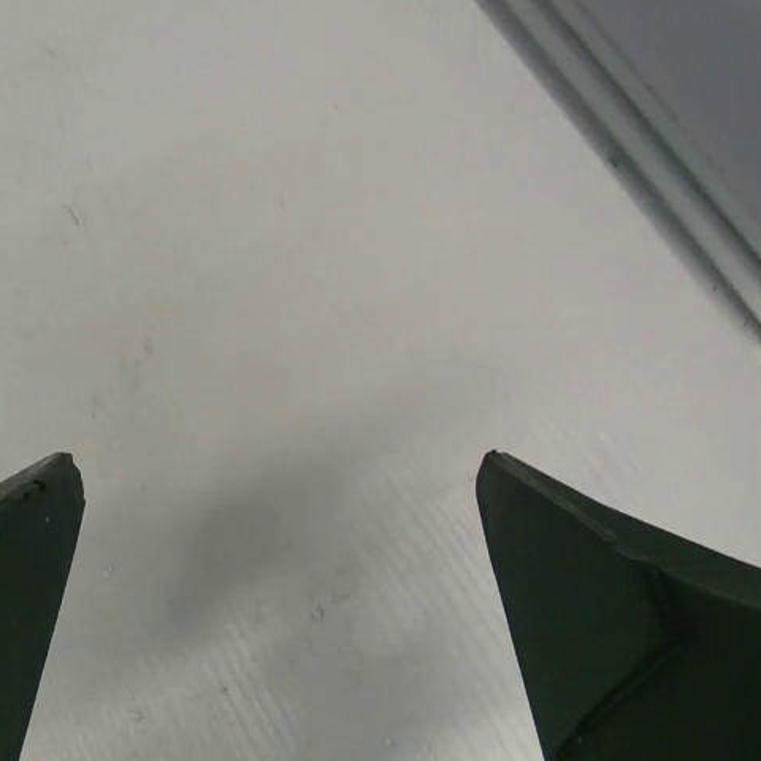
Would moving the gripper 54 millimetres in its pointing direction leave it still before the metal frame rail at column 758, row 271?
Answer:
yep
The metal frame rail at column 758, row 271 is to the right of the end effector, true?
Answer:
yep
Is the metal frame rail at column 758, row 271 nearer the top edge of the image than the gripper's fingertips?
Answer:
yep
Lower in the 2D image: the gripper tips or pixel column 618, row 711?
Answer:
pixel column 618, row 711
